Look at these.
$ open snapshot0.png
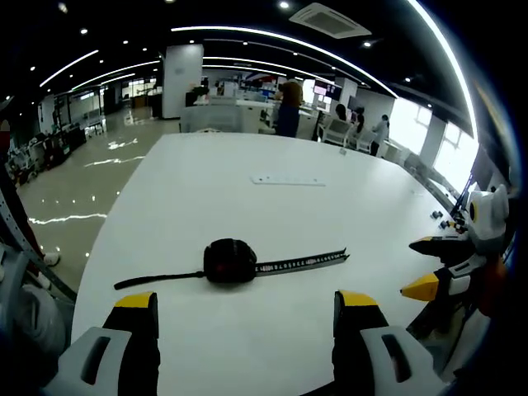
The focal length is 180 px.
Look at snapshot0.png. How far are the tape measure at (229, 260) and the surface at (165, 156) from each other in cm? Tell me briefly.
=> They're about 61.6 cm apart.
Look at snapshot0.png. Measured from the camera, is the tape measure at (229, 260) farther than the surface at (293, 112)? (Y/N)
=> N
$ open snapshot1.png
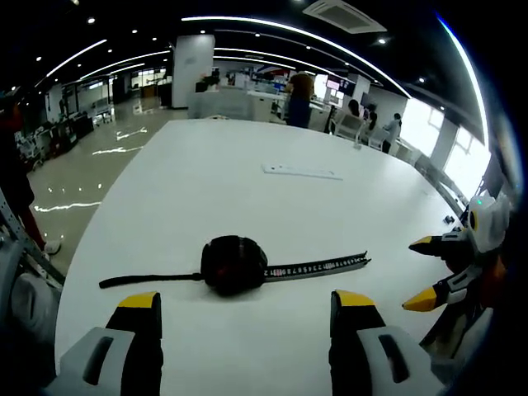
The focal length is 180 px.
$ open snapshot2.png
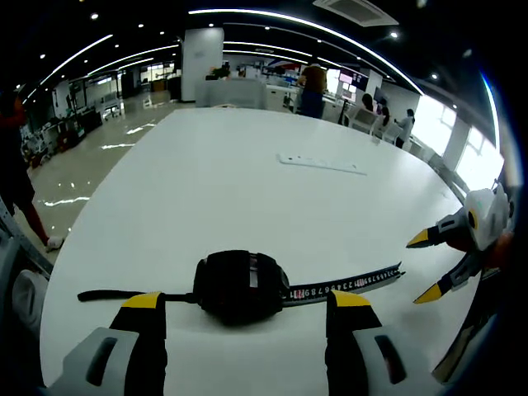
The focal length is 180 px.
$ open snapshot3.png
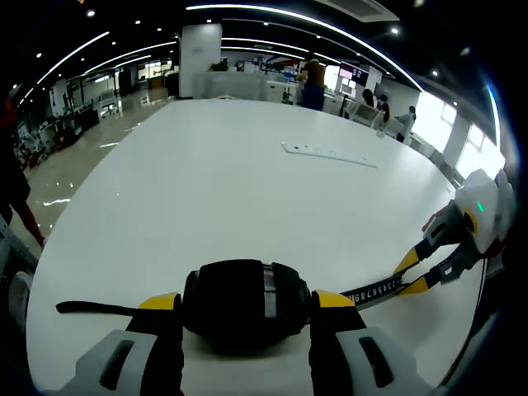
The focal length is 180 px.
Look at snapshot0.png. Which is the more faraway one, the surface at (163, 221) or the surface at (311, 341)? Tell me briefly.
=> The surface at (163, 221) is deeper.
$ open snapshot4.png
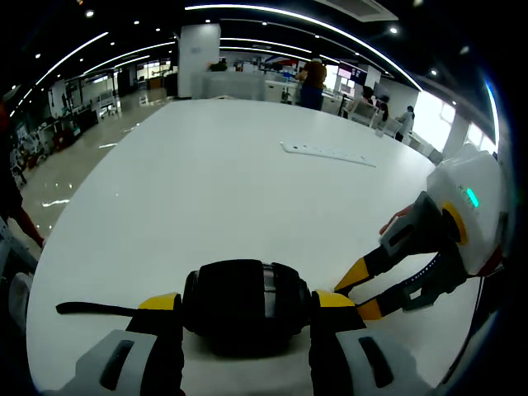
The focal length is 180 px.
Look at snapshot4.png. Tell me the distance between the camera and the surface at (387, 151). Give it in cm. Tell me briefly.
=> Roughly 60.2 cm from the viewpoint.
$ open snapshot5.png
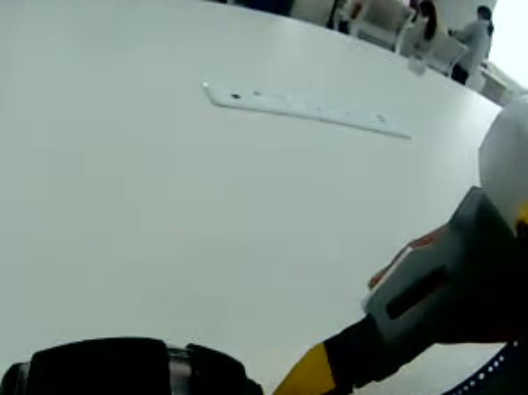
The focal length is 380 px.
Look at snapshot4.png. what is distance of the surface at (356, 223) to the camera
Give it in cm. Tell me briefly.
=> The depth is 24.2 cm.
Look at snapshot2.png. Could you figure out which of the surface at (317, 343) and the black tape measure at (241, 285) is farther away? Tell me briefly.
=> The surface at (317, 343) sits farther back.
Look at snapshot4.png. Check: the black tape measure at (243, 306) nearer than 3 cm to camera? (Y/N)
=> N
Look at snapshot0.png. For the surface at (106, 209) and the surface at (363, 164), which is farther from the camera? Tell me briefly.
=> The surface at (106, 209).
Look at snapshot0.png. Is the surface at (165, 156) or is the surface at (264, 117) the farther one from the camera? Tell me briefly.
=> The surface at (264, 117), by depth.
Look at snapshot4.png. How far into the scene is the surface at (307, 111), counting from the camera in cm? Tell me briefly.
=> Approximately 77.3 cm.
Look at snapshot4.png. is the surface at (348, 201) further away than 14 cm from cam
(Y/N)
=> Y
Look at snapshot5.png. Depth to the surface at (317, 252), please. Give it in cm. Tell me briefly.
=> It's about 26.5 cm away.
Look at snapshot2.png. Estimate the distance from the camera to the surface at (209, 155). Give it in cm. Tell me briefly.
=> Close to 41.3 cm.
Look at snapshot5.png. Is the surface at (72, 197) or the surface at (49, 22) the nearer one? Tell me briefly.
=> Closer: the surface at (72, 197)
